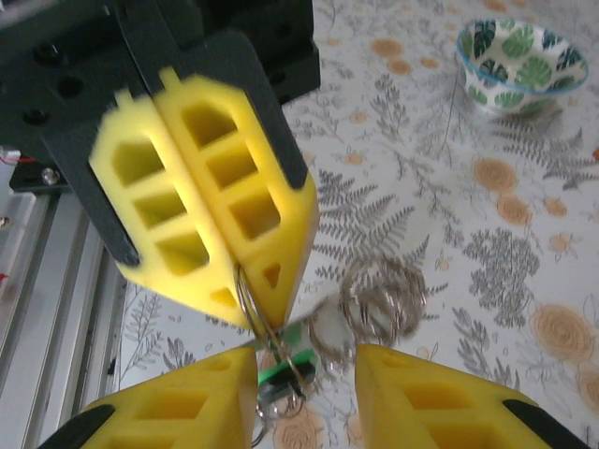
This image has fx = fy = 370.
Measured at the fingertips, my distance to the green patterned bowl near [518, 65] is 44.0 cm.
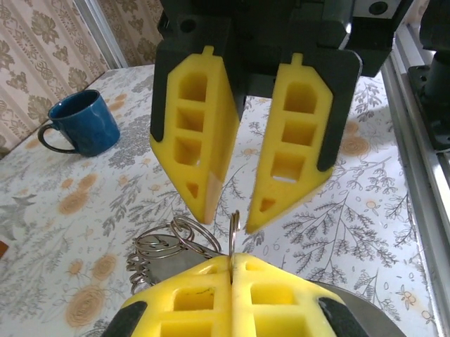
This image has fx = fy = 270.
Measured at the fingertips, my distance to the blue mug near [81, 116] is 41.7 cm.
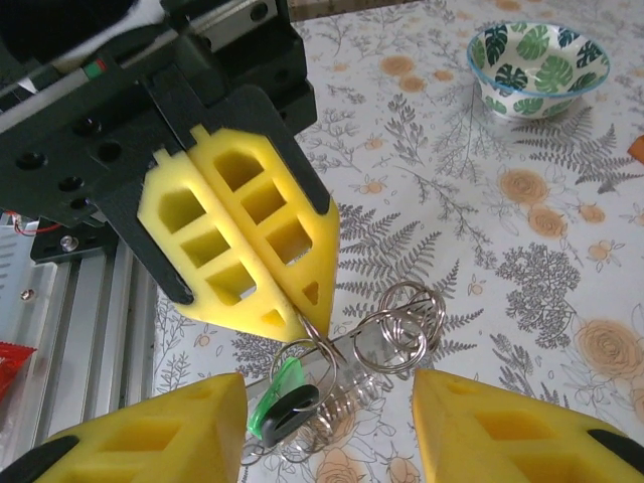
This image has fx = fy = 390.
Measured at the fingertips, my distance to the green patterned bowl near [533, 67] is 43.9 cm.
